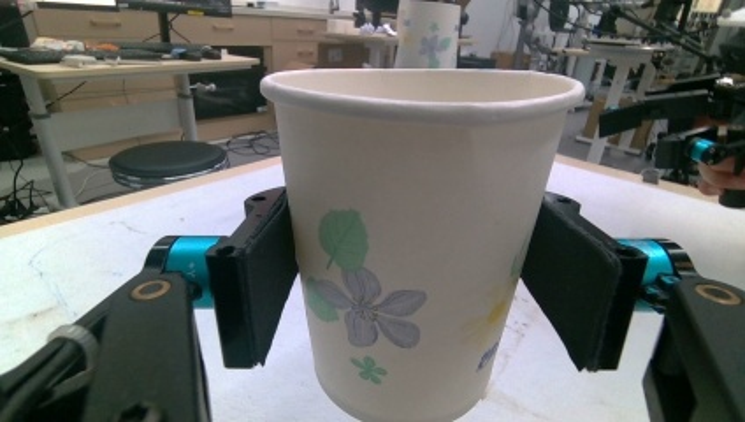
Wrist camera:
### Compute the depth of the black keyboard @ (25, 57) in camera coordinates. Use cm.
about 109.8 cm

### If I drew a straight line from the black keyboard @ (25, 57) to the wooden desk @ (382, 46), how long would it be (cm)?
about 166.3 cm

